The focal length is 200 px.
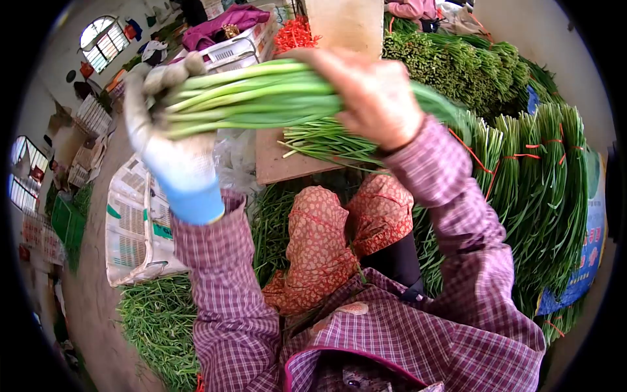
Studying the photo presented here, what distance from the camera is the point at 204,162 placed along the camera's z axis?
154 mm

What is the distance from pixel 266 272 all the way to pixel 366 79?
68.0 centimetres

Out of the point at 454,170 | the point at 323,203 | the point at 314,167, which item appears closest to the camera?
the point at 454,170

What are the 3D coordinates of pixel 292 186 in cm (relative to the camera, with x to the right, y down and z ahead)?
(-10.0, -2.3, 88.4)

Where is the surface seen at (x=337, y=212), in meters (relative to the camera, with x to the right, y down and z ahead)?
(0.052, 0.049, 0.468)

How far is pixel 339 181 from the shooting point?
0.872 metres

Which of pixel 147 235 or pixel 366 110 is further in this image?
pixel 147 235

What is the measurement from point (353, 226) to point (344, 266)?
0.135 metres

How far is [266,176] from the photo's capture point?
52.3 cm

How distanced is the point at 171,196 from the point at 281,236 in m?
0.585

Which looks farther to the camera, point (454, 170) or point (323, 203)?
point (323, 203)

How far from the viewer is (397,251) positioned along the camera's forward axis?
436 millimetres

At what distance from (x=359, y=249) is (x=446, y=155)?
0.395 metres

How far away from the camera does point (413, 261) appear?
44.2 cm

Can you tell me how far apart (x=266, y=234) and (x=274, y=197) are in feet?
0.632

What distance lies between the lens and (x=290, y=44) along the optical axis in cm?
54.1

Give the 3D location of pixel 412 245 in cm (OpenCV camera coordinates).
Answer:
(24.2, 13.6, 44.9)

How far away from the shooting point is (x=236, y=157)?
0.838 m

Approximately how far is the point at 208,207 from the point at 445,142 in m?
0.245

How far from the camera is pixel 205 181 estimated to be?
0.518 feet

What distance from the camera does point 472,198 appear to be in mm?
196

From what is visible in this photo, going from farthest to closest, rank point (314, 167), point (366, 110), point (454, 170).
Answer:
1. point (314, 167)
2. point (454, 170)
3. point (366, 110)
